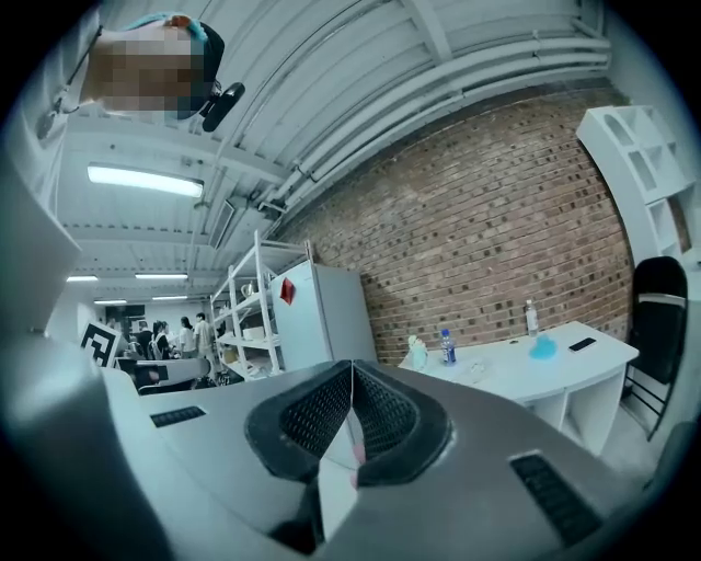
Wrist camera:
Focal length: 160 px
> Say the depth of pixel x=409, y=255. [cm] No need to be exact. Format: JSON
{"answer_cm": 121}
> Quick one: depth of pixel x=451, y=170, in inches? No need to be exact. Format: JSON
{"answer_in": 39}
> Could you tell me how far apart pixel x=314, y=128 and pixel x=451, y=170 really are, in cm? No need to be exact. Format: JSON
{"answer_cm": 132}
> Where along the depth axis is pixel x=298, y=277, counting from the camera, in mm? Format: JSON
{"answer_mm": 1015}
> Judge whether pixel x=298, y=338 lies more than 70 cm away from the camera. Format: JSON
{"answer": true}
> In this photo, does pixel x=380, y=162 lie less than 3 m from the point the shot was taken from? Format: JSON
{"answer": true}
